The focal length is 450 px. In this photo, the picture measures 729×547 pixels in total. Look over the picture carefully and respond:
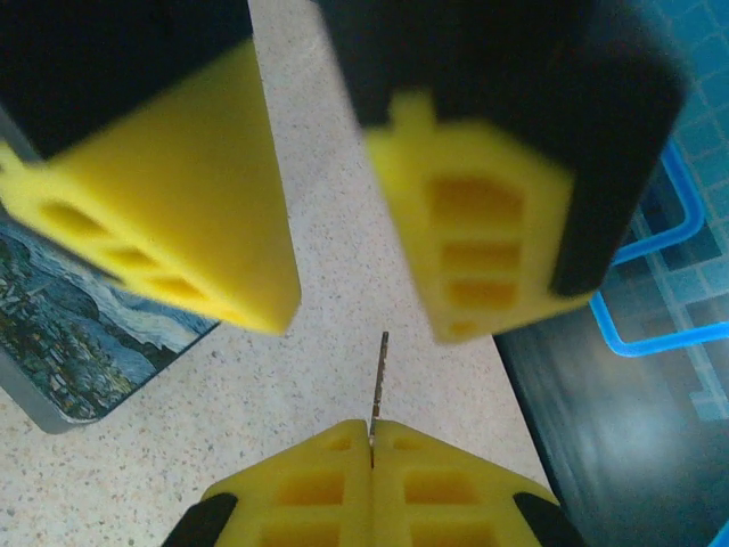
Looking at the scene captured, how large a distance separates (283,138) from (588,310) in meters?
0.45

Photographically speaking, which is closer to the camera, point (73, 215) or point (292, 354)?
point (73, 215)

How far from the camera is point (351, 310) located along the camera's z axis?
48.5cm

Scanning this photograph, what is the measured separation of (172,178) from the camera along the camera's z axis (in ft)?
0.24

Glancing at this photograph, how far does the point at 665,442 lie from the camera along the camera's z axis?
546mm

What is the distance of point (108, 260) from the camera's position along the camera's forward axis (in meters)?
0.08

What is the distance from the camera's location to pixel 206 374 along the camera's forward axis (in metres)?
0.35

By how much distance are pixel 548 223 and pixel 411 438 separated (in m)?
0.05

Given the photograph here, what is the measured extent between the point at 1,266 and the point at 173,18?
0.732 feet

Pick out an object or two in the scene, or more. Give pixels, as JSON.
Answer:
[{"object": "key", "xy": [381, 376]}]

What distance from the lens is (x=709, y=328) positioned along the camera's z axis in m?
0.50

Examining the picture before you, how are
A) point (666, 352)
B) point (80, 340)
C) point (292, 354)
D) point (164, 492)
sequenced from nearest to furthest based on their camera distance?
point (80, 340), point (164, 492), point (292, 354), point (666, 352)

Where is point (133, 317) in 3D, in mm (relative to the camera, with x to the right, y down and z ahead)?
(-136, 23, 260)

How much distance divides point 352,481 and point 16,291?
0.24 meters

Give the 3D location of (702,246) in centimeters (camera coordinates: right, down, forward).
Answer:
(38.2, -3.6, 50.1)

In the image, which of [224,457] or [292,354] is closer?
[224,457]

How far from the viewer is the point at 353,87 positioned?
3.5cm

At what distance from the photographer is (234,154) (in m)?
0.09
